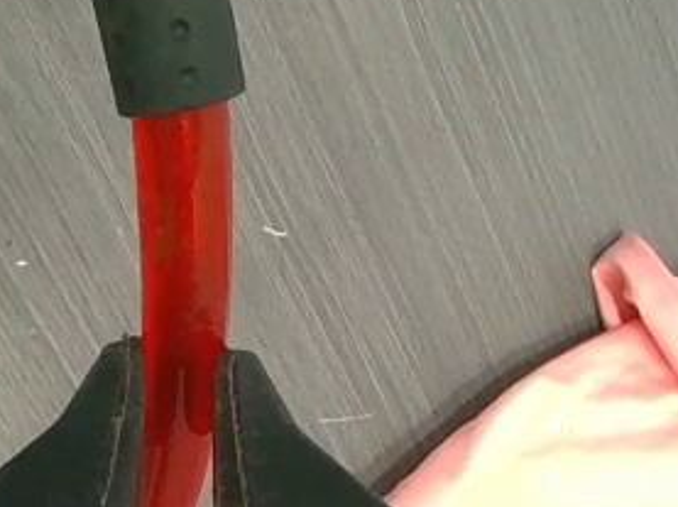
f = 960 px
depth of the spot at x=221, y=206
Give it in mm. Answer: About 127 mm.
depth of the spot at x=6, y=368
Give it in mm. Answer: About 349 mm.
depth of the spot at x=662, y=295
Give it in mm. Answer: About 500 mm.
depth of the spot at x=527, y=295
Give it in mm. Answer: About 502 mm.
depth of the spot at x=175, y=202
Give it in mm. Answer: About 122 mm.
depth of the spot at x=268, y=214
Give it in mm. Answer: About 413 mm.
